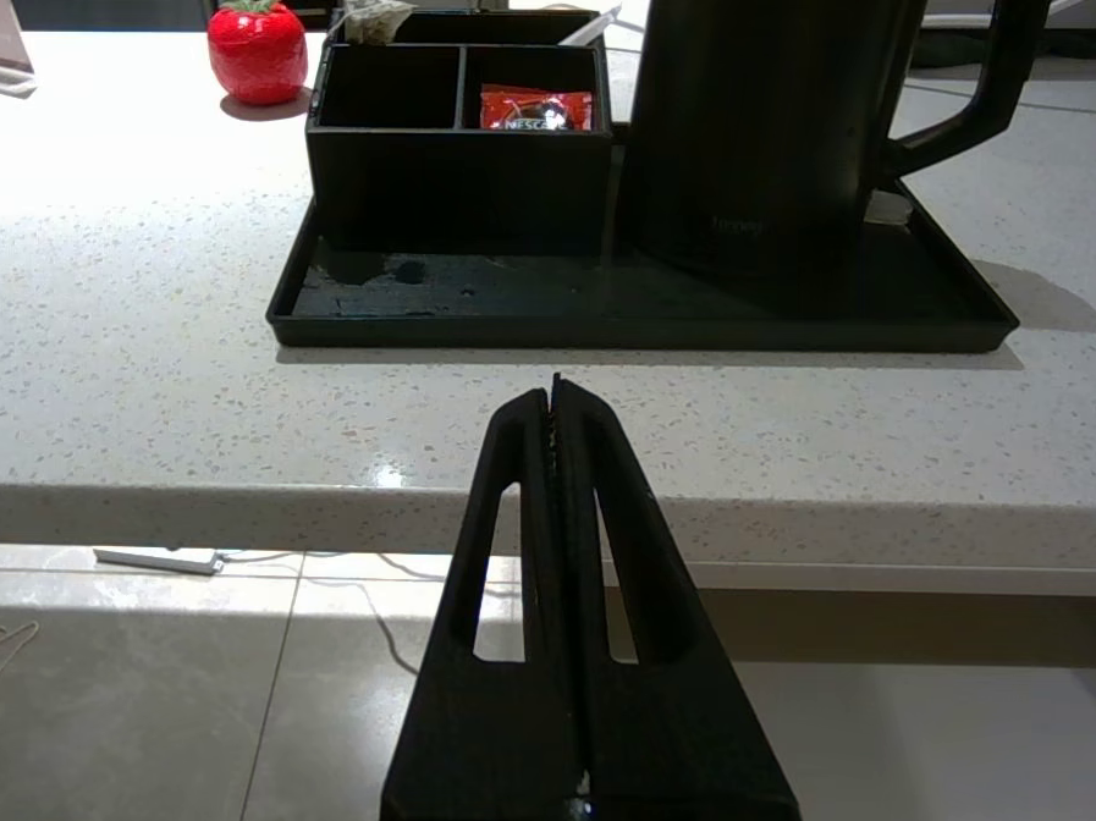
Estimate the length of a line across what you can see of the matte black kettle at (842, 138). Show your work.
True size ≈ 17.7 cm
Edge pixels: (628, 138), (990, 138)
Size in the image = 990 − 628 = 362 px
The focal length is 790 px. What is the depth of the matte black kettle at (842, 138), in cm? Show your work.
Depth = focal length × true size / size in the image = 790 × 17.7 / 362 = 38.6 cm
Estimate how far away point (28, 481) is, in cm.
31.0
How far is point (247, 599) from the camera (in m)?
1.36
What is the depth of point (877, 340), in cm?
37.0
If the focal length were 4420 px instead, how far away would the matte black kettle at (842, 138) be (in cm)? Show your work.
Depth = focal length × true size / size in the image = 4420 × 17.7 / 362 = 216.1 cm
